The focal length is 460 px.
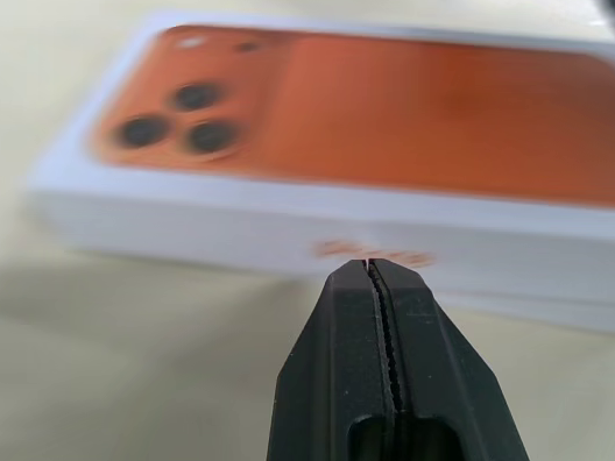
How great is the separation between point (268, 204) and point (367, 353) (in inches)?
2.08

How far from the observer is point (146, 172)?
0.117 meters

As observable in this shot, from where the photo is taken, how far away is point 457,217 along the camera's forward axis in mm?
102

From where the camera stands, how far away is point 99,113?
132 mm

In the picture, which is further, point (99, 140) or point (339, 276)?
point (99, 140)

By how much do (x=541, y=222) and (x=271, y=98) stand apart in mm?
79

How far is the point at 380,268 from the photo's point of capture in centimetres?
8.4

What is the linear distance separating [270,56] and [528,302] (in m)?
0.106

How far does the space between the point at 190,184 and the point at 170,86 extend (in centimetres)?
4.1

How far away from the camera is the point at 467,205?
0.103 meters

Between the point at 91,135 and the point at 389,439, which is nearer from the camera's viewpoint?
the point at 389,439

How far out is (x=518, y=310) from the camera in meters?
0.130

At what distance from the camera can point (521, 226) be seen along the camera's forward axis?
0.333 ft

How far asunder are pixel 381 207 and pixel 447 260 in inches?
0.89

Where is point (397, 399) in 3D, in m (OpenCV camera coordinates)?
(0.012, 0.022, 0.059)

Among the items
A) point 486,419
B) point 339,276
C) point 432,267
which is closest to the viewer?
point 486,419

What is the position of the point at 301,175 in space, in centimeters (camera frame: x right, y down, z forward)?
(-0.1, -1.3, 11.2)

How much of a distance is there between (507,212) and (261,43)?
95 millimetres

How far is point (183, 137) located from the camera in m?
0.124

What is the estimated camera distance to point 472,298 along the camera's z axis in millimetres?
127

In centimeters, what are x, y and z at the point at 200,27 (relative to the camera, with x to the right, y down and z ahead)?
(-3.6, -6.9, 15.8)

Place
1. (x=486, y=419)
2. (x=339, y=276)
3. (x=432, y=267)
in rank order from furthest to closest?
(x=432, y=267), (x=339, y=276), (x=486, y=419)
